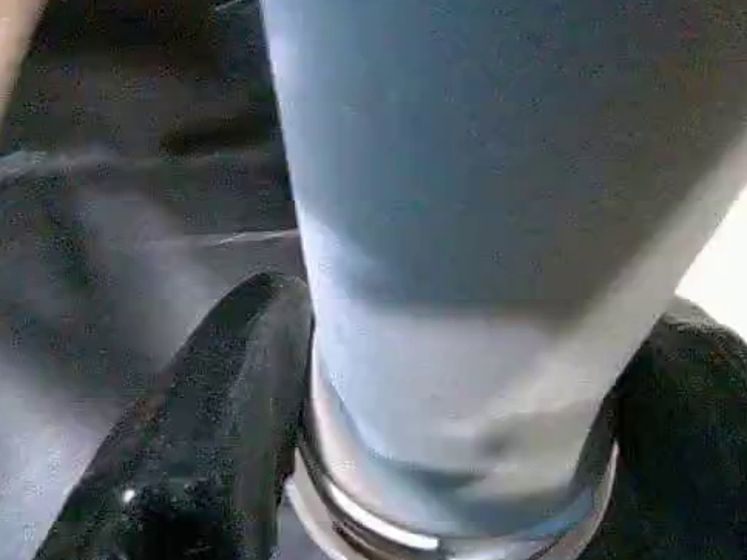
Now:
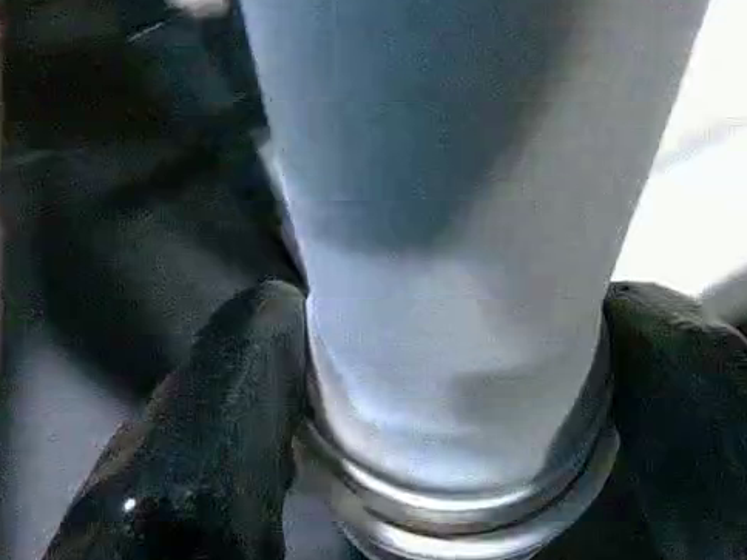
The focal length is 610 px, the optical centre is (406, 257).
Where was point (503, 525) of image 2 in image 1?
moved
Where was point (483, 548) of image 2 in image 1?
moved
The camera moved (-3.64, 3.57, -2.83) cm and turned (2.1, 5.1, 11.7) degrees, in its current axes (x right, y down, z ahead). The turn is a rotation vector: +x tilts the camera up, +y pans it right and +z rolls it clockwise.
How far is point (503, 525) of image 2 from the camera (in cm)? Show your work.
Match in image 1: it moved, so can't triangulate
Depth ~ 9.6 cm
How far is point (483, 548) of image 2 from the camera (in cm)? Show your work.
Match in image 1: it moved, so can't triangulate
Depth ~ 9.4 cm
